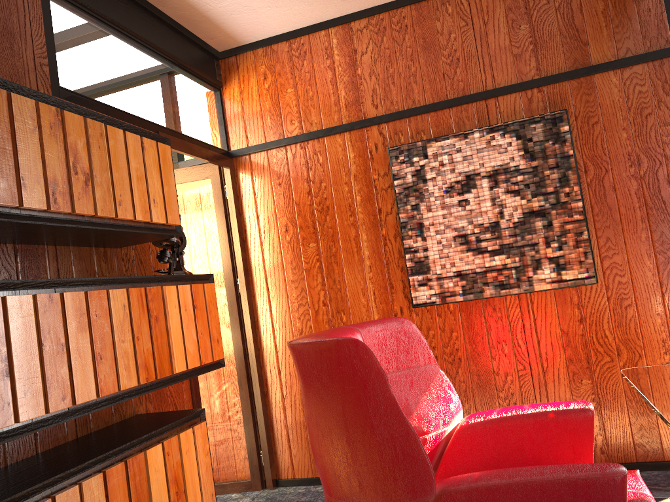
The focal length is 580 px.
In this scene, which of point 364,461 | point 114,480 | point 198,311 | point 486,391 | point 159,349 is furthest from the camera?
point 486,391

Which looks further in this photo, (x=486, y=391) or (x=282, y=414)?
(x=282, y=414)

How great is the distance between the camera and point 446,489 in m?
1.15

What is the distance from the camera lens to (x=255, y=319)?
11.1ft

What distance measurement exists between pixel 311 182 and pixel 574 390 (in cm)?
176

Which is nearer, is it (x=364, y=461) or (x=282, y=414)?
(x=364, y=461)

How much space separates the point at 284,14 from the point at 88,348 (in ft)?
7.21

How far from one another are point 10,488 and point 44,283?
52 centimetres

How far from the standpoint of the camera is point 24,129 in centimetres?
156

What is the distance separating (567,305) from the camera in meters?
2.88

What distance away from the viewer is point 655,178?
2.78 meters

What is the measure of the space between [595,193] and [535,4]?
3.34 feet

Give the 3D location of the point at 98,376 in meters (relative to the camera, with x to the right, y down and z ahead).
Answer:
(-0.68, 0.36, 1.68)

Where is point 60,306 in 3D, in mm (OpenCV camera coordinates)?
(-748, 153, 1582)

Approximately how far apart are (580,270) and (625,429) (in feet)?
2.60

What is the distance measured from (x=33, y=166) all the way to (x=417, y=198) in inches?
76.9

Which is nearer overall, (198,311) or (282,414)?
(198,311)

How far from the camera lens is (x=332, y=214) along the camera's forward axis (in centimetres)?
326

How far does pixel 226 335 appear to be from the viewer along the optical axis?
337cm

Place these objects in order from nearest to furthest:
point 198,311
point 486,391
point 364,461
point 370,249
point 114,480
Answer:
point 364,461, point 114,480, point 198,311, point 486,391, point 370,249

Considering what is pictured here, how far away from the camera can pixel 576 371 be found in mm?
2863

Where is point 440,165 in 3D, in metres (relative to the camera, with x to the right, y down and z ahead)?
(0.55, -0.45, 3.03)

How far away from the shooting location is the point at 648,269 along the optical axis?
9.11 feet
